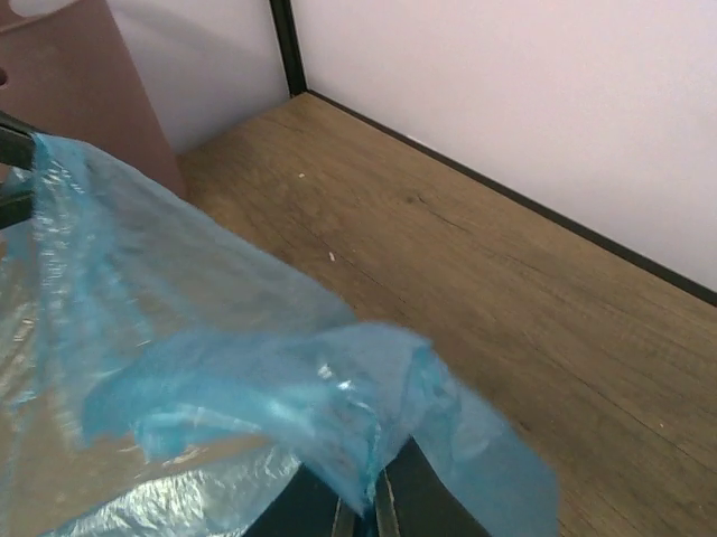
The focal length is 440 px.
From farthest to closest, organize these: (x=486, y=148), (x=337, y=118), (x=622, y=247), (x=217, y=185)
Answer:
(x=337, y=118) → (x=217, y=185) → (x=486, y=148) → (x=622, y=247)

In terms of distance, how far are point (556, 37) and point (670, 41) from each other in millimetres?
108

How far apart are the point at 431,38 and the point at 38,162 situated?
0.545 metres

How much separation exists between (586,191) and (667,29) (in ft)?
0.629

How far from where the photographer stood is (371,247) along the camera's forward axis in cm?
55.6

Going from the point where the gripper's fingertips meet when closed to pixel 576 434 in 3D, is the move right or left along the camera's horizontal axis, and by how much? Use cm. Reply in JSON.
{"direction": "right", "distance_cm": 19.2}

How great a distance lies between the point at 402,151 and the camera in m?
0.689

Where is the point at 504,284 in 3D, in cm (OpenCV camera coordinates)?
(16.9, 1.9, 49.7)

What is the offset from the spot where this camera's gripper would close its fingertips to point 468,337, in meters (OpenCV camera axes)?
(0.116, 0.038, 0.362)

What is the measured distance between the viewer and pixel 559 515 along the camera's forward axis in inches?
13.50

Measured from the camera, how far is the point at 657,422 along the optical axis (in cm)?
38.1

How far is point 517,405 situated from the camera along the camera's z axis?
0.404 metres

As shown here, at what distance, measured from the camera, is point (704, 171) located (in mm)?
423

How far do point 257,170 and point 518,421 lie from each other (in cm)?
51.9

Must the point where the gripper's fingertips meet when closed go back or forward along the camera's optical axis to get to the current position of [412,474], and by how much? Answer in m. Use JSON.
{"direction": "back", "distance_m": 0.033}

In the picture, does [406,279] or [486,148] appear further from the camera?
[486,148]

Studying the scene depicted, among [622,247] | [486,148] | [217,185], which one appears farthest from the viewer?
[217,185]

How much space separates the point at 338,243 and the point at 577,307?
0.289 meters

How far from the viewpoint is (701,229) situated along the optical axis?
0.455 m

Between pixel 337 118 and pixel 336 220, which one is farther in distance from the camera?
pixel 337 118

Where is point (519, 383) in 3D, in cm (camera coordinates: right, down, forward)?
(15.7, 11.1, 41.9)

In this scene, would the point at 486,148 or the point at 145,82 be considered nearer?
the point at 486,148

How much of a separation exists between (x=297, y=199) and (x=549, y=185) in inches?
13.59

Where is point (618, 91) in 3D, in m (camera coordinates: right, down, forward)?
(0.268, -0.181, 0.441)

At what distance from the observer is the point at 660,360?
0.418 meters

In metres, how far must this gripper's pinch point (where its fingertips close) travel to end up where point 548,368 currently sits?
0.384

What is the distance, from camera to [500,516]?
33.6 cm
